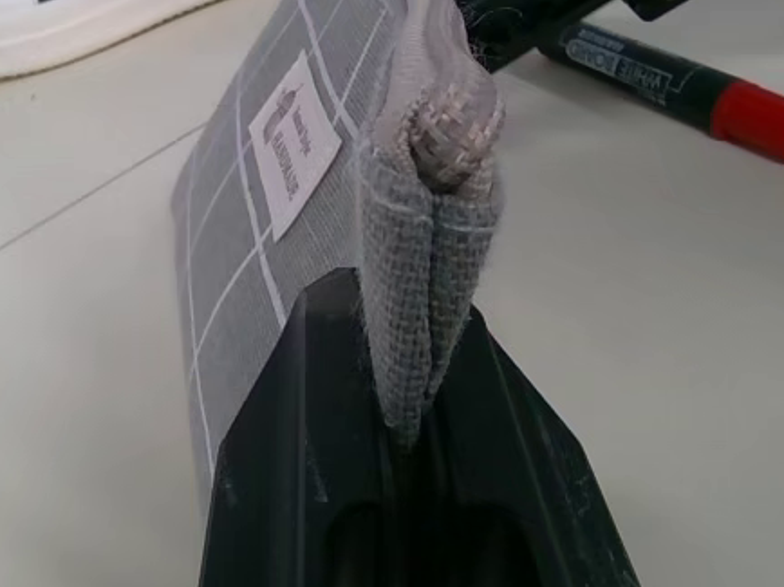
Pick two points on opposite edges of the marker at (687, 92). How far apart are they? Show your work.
Physical span: about 1.9 cm
Opposite edges: (677, 120), (699, 63)
Span in pixels = sqrt((699 - 677)^2 + (120 - 63)^2) = 61 px
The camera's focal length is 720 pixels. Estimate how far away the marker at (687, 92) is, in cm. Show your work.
Depth = focal length * physical span / span in pixels = 720 * 1.9 / 61 = 22.4 cm
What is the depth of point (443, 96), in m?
0.06
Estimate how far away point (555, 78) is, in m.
0.28
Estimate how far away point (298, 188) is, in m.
0.13
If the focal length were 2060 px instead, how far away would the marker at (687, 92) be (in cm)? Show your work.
Depth = focal length * physical span / span in pixels = 2060 * 1.9 / 61 = 64.2 cm
